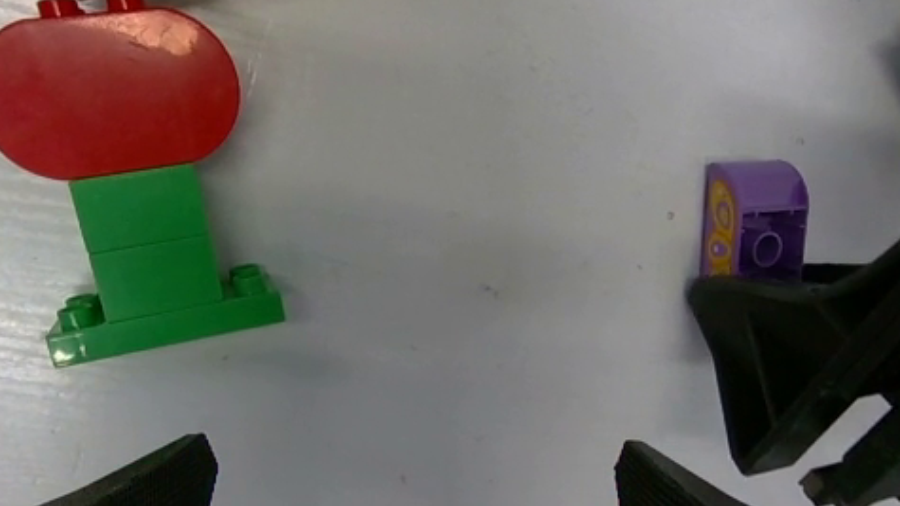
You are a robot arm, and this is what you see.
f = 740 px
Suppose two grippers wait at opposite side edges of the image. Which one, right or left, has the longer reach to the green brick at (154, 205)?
right
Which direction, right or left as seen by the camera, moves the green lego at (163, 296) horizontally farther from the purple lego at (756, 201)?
left
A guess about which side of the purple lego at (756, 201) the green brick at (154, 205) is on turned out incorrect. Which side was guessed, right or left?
right
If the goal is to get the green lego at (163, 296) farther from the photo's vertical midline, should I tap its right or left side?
right
